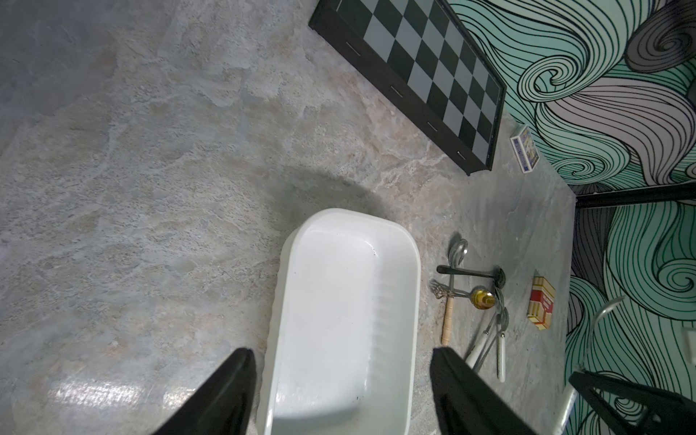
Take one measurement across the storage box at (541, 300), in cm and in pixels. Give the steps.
True size ≈ 10.7 cm
Edges: (537, 327), (545, 278)
Size in pixels = √((545 − 537)² + (327 − 278)²) = 50 px
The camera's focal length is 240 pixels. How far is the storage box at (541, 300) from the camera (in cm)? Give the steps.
Distance = focal length × true size / size in pixels = 240 × 10.7 / 50 = 51.4 cm
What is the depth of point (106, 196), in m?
0.20
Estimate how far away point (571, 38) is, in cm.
43.2
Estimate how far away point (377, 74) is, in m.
0.33
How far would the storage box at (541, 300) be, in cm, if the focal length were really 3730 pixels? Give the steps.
Distance = focal length × true size / size in pixels = 3730 × 10.7 / 50 = 798.2 cm
